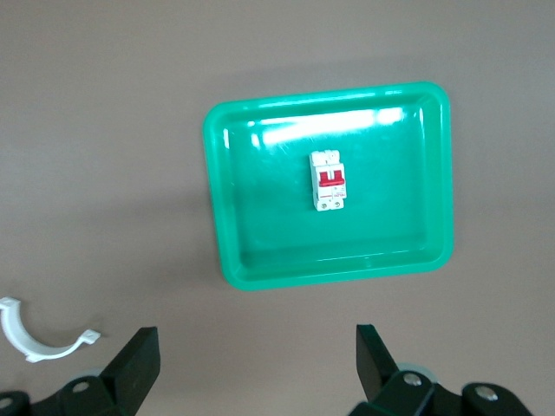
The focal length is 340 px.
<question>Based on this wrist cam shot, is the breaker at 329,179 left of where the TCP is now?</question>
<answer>no</answer>
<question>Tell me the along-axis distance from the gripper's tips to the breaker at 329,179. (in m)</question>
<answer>0.264 meters</answer>
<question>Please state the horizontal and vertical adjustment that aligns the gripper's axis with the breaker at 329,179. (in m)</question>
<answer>0.076 meters to the right, 0.066 meters up</answer>
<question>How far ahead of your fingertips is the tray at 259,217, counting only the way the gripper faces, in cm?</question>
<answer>33.3 centimeters</answer>
